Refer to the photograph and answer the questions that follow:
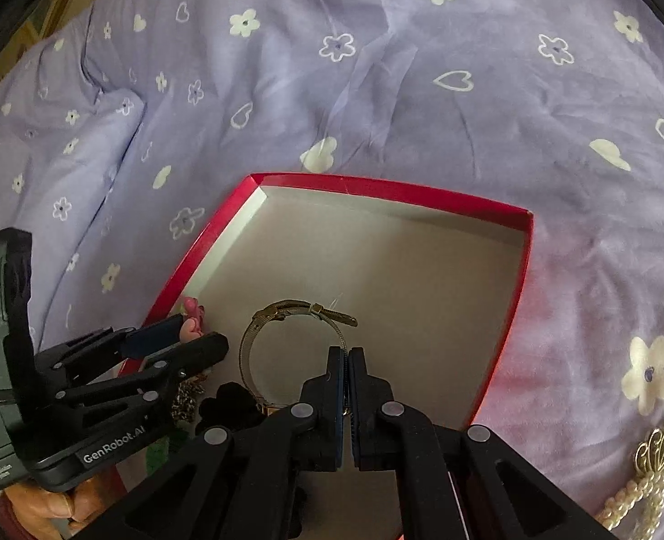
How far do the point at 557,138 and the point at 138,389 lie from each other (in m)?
0.292

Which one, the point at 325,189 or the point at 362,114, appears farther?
the point at 362,114

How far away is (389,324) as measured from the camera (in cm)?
13.3

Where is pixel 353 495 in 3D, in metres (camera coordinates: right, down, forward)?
(0.008, 0.100, 0.094)

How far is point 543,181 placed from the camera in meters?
0.128

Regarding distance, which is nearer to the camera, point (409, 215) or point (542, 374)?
point (542, 374)

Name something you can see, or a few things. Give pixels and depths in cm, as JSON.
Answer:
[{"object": "gold watch", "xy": [291, 334], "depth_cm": 15.4}, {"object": "purple blanket", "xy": [382, 85], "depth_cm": 22.3}, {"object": "red box", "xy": [382, 187], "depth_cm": 15.8}]

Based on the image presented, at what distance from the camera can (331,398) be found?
86mm

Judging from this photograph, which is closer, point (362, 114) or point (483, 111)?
point (483, 111)

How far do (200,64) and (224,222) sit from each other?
0.307 m

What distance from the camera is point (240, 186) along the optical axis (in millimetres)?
217

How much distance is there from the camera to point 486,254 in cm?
12.7

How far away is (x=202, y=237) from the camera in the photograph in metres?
0.203

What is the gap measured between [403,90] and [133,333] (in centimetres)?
28.7

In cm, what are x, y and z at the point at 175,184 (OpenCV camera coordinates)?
(-19.4, -10.7, 29.6)

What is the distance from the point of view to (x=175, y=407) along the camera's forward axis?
14.4 cm

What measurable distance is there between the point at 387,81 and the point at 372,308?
0.219 meters

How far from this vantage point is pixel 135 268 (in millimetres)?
250
